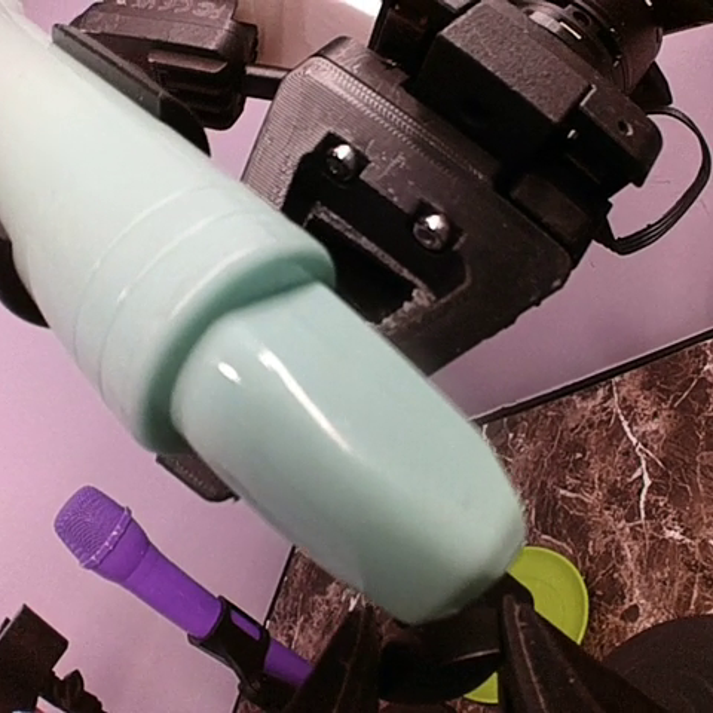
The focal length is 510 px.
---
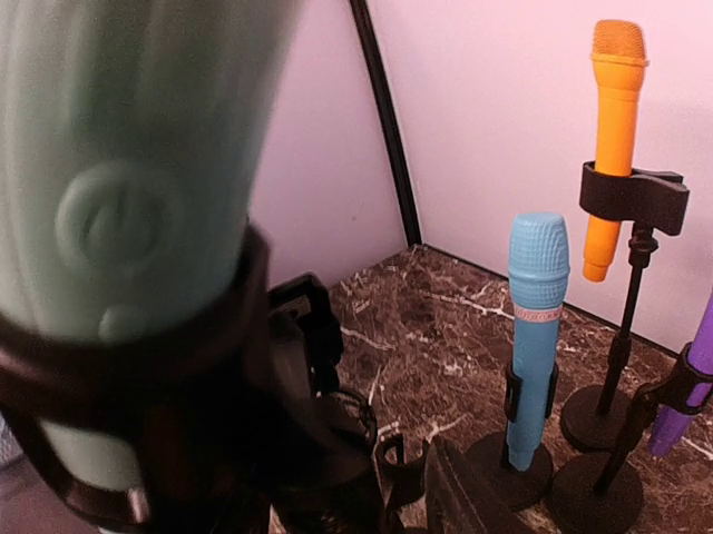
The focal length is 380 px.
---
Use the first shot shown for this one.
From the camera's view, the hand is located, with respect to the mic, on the right.
